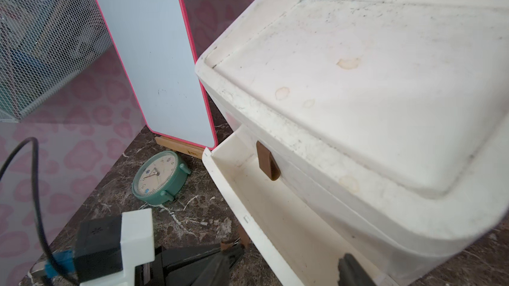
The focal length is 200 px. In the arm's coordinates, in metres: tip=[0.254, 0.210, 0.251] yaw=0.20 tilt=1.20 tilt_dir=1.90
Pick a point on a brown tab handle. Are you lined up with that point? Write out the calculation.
Brown tab handle: pixel (267, 163)
Where the gripper would land if it went straight down: (281, 267)
Offset right in the image ≈ -0.024 m
Offset up in the image ≈ 0.088 m
Image right, in the arm's axes = (cos(yaw), sin(yaw)) = (cos(0.20), sin(0.20)) = (0.980, 0.199)
Image up, in the arm's axes = (-sin(yaw), cos(yaw)) = (-0.199, 0.980)
Move = offset right × image right + offset up × image up = -0.024 × (0.980, 0.199) + 0.088 × (-0.199, 0.980) = (-0.041, 0.081) m
Target = tip + move = (0.254, 0.210) + (-0.041, 0.081) = (0.213, 0.291) m
Length of the move = √((-0.041)² + 0.081²) = 0.091 m
Lined up (within 0.02 m)? 0.091 ≥ 0.02, so no
